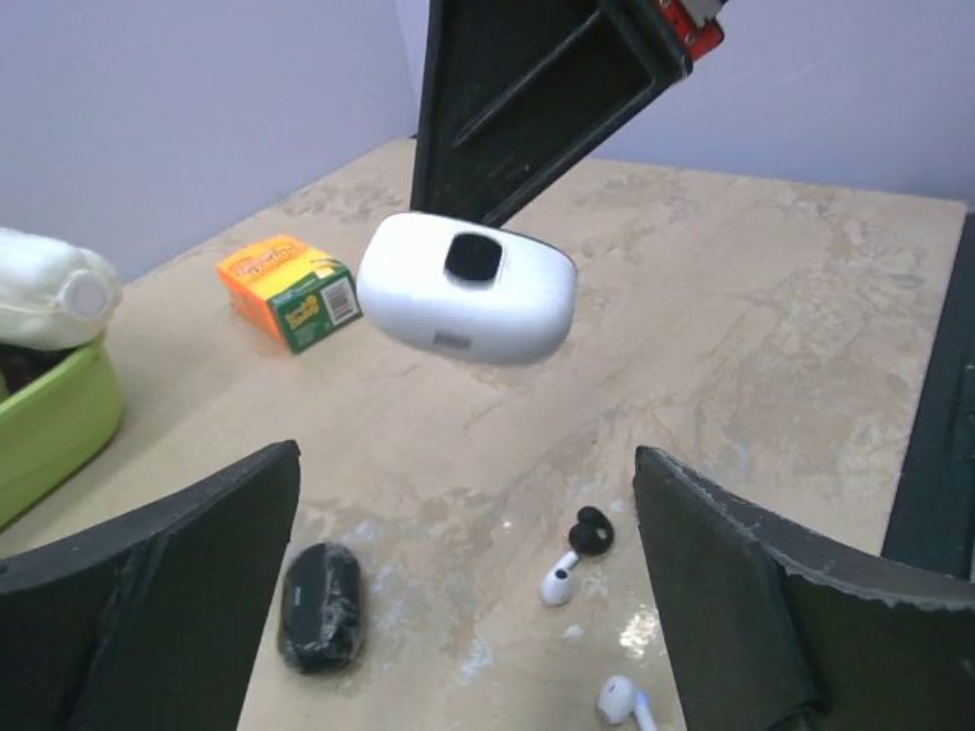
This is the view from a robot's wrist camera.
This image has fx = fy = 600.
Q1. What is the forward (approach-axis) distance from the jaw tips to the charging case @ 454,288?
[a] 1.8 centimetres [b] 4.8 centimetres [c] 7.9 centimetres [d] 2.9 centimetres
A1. [a] 1.8 centimetres

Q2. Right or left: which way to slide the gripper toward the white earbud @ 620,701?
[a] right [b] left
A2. [a] right

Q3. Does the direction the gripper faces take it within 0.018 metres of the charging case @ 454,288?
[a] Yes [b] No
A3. [b] No

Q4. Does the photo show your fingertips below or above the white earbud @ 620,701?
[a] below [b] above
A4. [b] above

